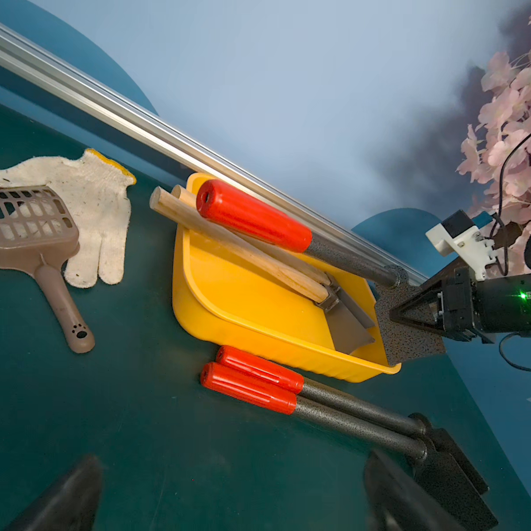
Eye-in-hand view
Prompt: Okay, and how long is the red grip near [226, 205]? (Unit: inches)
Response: about 4.9 inches

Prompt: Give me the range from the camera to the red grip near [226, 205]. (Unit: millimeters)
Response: about 263 millimeters

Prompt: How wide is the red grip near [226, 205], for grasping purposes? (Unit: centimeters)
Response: about 3.3 centimeters

